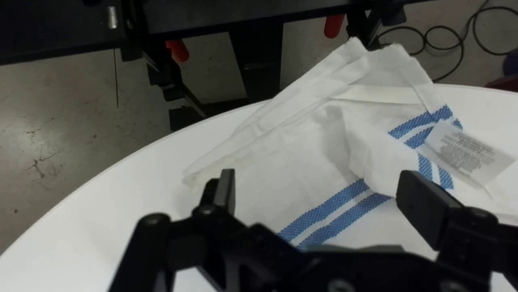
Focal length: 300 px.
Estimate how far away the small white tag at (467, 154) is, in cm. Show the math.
Physical size ≈ 2.7 cm
Endpoints: (459, 171), (476, 138)
Size in pixels = √((476 − 459)² + (171 − 138)²) = 37 px
Distance from the camera = focal length × physical size / size in pixels = 300 × 2.7 / 37 = 21.9 cm
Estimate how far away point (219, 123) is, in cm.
25.0
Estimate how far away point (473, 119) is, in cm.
24.0
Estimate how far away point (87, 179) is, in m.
1.04
